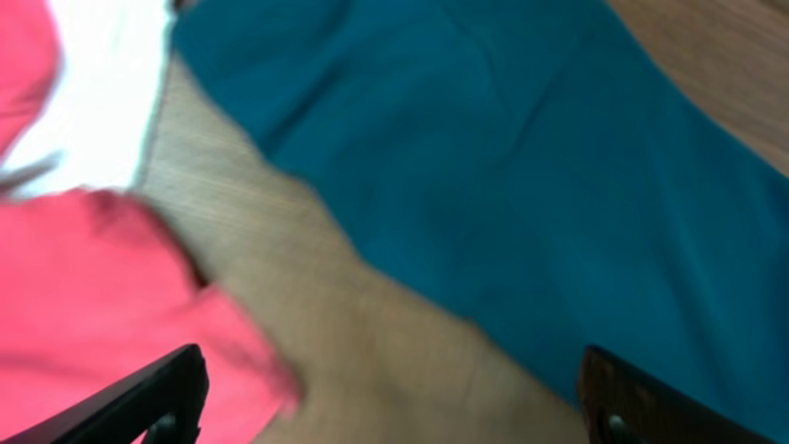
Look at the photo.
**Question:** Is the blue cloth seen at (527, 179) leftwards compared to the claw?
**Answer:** No.

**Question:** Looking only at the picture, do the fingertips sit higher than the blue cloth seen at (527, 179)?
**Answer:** No.

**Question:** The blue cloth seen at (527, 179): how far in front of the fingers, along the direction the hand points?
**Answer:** About 15.3 centimeters.

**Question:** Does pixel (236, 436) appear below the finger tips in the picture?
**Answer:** Yes.

